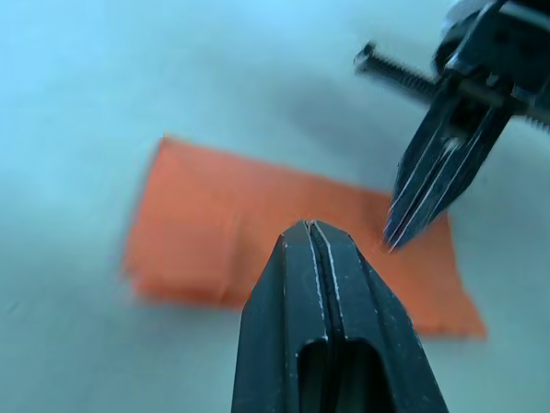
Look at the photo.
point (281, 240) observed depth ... 0.08 meters
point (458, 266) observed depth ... 0.16 meters
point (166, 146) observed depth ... 0.15 meters
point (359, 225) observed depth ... 0.16 meters
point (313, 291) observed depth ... 0.06 meters
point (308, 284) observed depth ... 0.06 meters
